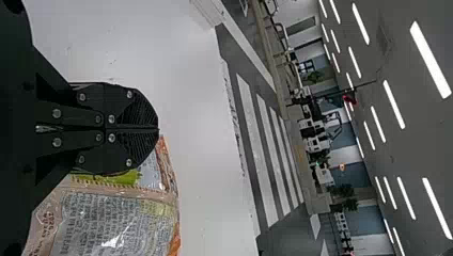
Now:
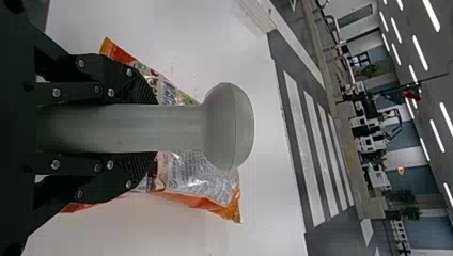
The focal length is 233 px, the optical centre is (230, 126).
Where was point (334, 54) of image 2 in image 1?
[284, 60]
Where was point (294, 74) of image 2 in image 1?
[247, 77]
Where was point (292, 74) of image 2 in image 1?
[244, 77]
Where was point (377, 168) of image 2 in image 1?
[323, 166]
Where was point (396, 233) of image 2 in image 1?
[339, 223]
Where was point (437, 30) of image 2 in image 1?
[367, 43]
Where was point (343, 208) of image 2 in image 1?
[294, 206]
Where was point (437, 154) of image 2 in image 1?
[369, 151]
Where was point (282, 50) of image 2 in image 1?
[235, 54]
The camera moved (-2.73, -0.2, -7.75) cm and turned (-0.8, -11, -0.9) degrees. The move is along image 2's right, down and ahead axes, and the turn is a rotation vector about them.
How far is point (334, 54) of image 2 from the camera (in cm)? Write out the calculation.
In image 1: (284, 60)
Lens distortion: small
With the camera's turn undone = (284, 60) rotated by (0.8, 11, 0.9) degrees = (335, 53)
Parallax in x = 335 − 334 = 1 px, too small to triangulate
Depth by eye ≈ 689.4 cm
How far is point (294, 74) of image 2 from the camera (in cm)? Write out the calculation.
In image 1: (247, 77)
Lens distortion: small
With the camera's turn undone = (247, 77) rotated by (0.8, 11, 0.9) degrees = (294, 73)
Parallax in y = 73 − 74 = -1 px, too small to triangulate
Depth by eye ≈ 403.2 cm
